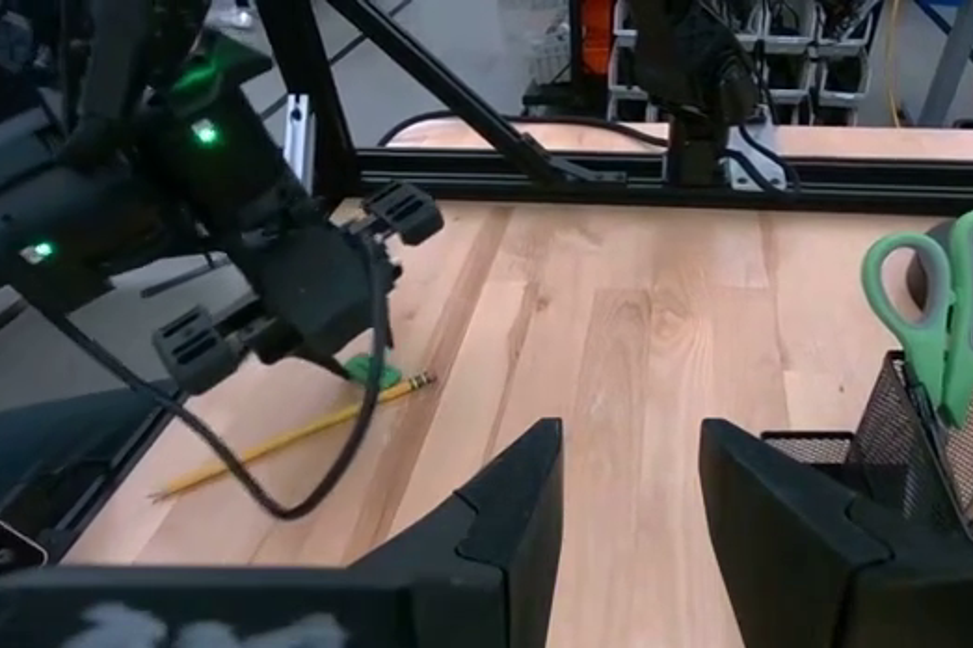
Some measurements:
Q1. Is the pixel column number of the green-handled scissors higher than that of the image's centre column?
A1. Yes

Q2. If the picture stays fixed, which way must the frame move to put the green-handled scissors in the centre, left or right?
A2. Right

